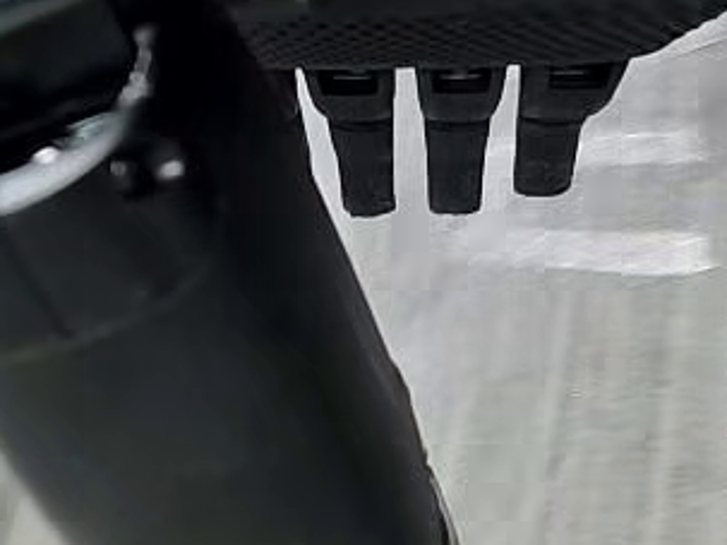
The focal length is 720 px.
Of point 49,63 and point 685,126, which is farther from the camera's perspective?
point 685,126

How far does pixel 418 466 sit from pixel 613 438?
0.67 m

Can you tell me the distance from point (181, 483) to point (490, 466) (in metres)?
0.73

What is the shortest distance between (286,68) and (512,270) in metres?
0.74

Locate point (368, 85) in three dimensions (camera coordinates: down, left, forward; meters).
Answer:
(-0.033, -0.001, 0.128)

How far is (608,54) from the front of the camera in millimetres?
87

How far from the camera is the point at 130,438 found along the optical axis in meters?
0.06

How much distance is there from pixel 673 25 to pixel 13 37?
6.3 cm

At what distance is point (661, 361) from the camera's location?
676 millimetres

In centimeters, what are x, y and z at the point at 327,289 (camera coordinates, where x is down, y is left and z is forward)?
(0.1, 0.3, 6.0)

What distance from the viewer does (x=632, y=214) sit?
0.74 meters

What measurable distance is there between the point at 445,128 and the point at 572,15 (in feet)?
0.25

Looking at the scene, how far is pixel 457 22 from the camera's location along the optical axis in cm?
8.1

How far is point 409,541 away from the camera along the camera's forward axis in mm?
71

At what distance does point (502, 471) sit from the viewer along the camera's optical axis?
742mm

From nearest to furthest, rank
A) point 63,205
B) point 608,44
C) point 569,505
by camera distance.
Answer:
point 63,205
point 608,44
point 569,505

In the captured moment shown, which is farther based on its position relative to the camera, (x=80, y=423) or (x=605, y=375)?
(x=605, y=375)

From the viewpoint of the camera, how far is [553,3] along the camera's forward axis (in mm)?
61

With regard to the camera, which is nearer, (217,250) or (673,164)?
(217,250)

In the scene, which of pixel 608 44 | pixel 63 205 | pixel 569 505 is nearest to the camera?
pixel 63 205

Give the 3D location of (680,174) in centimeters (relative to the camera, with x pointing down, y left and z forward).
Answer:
(-10.2, -32.5, 72.5)

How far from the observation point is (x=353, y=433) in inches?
2.49

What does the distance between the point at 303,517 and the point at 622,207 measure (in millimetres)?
751
